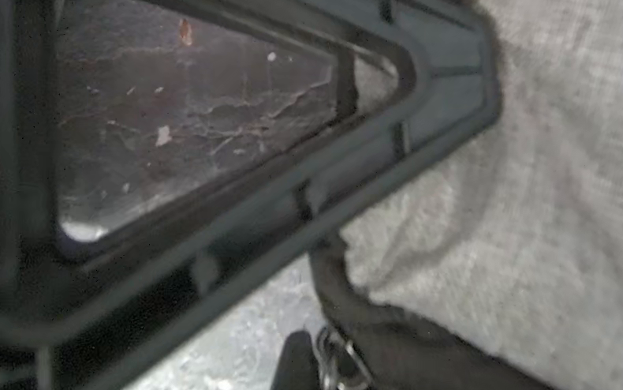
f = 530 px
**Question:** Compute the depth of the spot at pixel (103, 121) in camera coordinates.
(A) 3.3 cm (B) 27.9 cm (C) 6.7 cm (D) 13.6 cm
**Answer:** (D)

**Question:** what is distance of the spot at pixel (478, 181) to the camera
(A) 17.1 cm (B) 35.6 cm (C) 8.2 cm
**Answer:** (C)

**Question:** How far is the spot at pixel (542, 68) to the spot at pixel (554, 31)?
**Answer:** 0.6 cm.

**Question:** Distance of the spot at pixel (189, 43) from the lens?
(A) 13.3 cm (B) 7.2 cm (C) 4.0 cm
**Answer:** (A)

